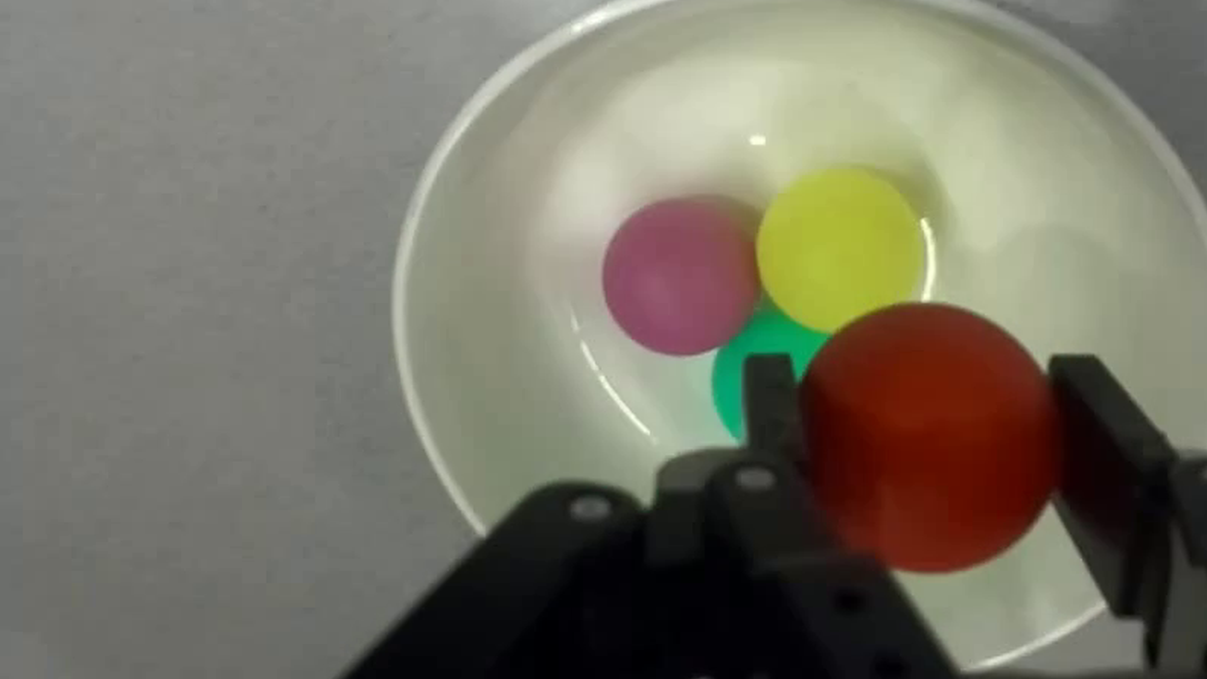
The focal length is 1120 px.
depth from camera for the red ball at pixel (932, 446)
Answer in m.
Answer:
0.150
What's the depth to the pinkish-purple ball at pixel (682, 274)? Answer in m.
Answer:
0.266
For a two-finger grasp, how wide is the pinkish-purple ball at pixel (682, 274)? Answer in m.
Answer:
0.038
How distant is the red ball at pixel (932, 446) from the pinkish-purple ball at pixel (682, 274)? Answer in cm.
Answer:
12.4
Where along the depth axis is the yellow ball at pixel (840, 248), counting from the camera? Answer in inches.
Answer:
10.3
